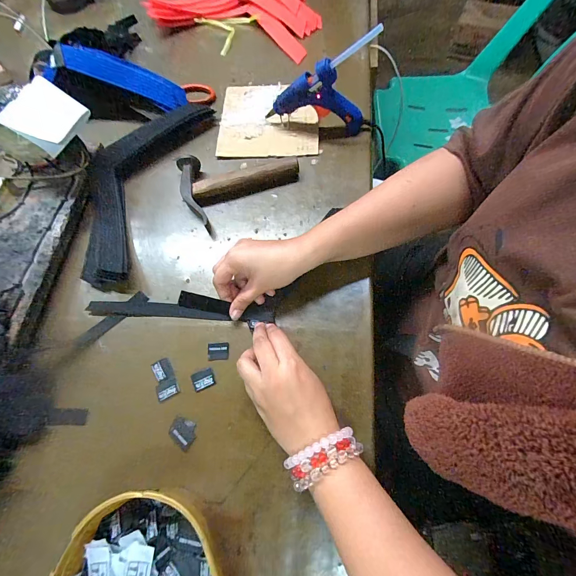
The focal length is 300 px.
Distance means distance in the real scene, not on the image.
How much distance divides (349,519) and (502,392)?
0.492ft

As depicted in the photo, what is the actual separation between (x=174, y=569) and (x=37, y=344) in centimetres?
27.7

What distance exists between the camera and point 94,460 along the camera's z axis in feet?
1.029

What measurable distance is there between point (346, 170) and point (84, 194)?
0.374 m

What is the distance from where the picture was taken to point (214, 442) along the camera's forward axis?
315 mm

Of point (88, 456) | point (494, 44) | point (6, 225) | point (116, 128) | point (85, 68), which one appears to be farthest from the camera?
point (494, 44)

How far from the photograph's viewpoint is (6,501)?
11.75 inches

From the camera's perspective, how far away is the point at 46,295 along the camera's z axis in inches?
14.77

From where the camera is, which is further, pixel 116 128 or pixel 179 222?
pixel 116 128

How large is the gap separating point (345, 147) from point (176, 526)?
500 millimetres

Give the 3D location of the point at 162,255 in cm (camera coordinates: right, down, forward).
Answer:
(-16.8, -4.4, 40.7)

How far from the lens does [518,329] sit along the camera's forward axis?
0.209m

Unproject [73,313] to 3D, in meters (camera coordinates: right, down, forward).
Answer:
(-0.266, 0.031, 0.376)

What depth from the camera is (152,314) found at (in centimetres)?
37.6

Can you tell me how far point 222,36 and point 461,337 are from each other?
703 millimetres

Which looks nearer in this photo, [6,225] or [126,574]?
[126,574]

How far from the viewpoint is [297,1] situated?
1.940 feet

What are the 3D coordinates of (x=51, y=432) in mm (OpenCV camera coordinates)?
(-253, 155, 325)

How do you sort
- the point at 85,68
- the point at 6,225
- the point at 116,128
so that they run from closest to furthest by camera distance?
the point at 6,225
the point at 85,68
the point at 116,128

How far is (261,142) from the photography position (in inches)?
18.54

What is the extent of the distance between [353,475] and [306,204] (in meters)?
0.324

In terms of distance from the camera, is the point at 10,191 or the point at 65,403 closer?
the point at 65,403

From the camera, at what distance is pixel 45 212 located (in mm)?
412
